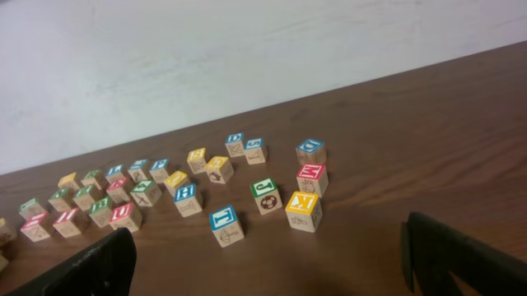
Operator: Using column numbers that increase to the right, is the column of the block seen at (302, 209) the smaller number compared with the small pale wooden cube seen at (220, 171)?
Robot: No
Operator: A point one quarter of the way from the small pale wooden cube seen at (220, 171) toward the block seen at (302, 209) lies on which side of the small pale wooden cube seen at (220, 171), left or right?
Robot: Right
